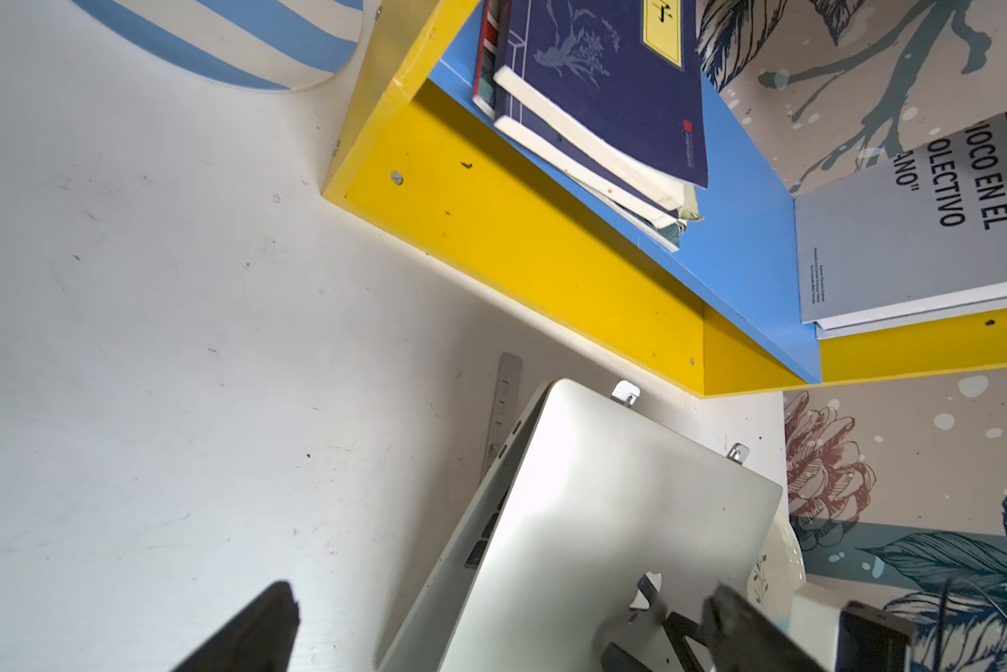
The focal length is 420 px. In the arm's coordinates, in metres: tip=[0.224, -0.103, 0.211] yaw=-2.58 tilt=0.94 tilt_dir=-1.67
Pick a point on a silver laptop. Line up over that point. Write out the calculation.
Silver laptop: pixel (606, 501)
Where the gripper would land: (286, 519)
Gap right in the image ≈ 0.151 m
Gap up in the image ≈ 0.008 m
Image right, in the arm's axes = (cos(yaw), sin(yaw)) = (cos(-2.58), sin(-2.58)) = (-0.846, -0.533)
Image up, in the arm's axes = (-sin(yaw), cos(yaw)) = (0.533, -0.846)
Move = gap right × image right + gap up × image up = 0.151 × (-0.846, -0.533) + 0.008 × (0.533, -0.846) = (-0.123, -0.087) m
Goal = tip + move = (0.224, -0.103) + (-0.123, -0.087) = (0.101, -0.190) m
Length of the move = √((-0.123)² + (-0.087)²) = 0.151 m
Already lined up (within 0.02 m)? 0.151 ≥ 0.02, so no
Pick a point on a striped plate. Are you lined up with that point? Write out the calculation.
Striped plate: pixel (270, 45)
Where the gripper would land: (286, 519)
Gap right in the image ≈ -0.040 m
Gap up in the image ≈ 0.286 m
Image right, in the arm's axes = (cos(yaw), sin(yaw)) = (cos(-2.58), sin(-2.58)) = (-0.846, -0.533)
Image up, in the arm's axes = (-sin(yaw), cos(yaw)) = (0.533, -0.846)
Move = gap right × image right + gap up × image up = -0.040 × (-0.846, -0.533) + 0.286 × (0.533, -0.846) = (0.186, -0.221) m
Goal = tip + move = (0.224, -0.103) + (0.186, -0.221) = (0.410, -0.324) m
Length of the move = √(0.186² + (-0.221)²) = 0.289 m
Lined up (within 0.02 m)? 0.289 ≥ 0.02, so no
